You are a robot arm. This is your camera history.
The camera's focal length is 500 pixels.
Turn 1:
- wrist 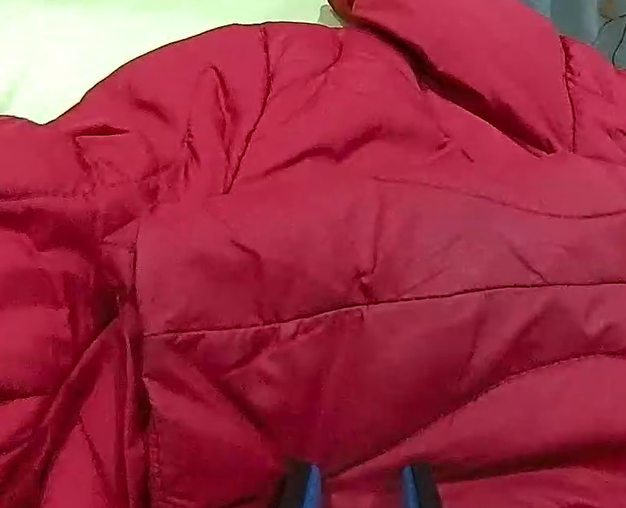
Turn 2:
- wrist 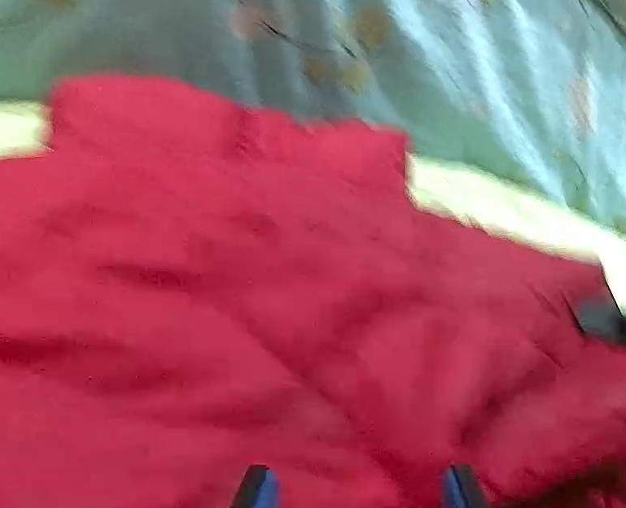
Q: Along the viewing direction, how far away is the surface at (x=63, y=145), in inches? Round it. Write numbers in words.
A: eleven inches
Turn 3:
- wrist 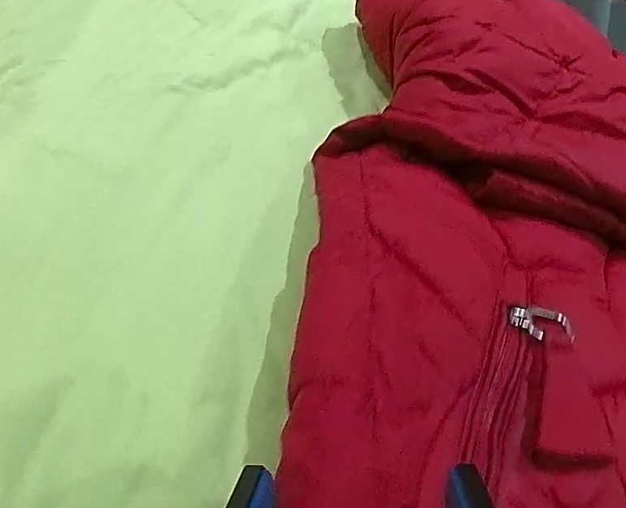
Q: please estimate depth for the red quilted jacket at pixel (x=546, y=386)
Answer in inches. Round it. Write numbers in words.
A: seven inches
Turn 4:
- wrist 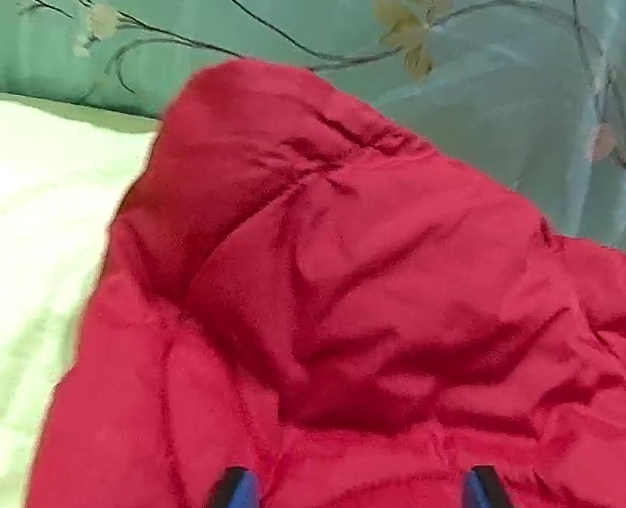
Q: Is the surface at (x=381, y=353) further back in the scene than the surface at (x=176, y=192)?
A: no
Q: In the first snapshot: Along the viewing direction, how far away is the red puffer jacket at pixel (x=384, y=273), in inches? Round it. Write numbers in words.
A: five inches
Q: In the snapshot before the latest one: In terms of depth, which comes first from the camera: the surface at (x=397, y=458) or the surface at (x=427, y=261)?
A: the surface at (x=397, y=458)
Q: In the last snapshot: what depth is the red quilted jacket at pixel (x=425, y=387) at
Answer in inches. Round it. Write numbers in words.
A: five inches
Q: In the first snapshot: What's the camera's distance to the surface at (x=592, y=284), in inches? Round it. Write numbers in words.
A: five inches
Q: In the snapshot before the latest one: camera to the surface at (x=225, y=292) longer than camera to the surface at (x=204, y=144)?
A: no
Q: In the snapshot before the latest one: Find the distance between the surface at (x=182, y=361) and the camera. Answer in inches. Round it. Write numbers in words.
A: seven inches
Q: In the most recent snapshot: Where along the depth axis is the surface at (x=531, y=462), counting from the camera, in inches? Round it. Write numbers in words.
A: five inches
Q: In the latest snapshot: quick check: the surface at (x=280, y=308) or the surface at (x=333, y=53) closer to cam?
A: the surface at (x=280, y=308)
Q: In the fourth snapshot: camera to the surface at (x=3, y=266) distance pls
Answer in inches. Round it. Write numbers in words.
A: eight inches
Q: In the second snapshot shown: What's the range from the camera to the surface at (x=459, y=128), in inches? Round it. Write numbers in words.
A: nineteen inches
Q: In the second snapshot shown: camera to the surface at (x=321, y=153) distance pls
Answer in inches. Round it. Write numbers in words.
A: fourteen inches
